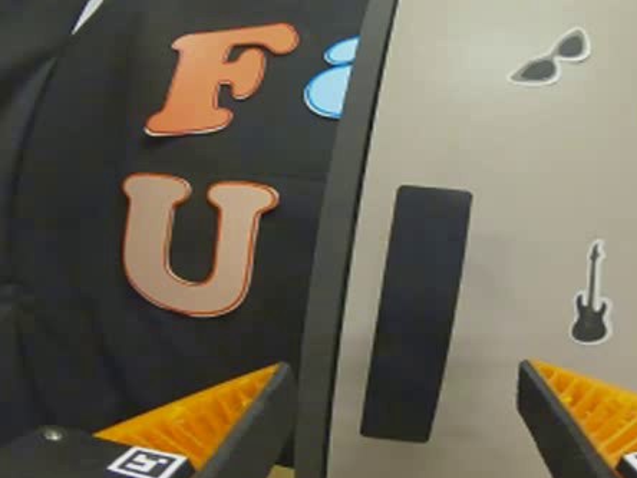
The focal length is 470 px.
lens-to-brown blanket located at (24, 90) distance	No brown blanket in this image.
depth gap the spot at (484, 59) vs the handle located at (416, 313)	3.3 centimetres.
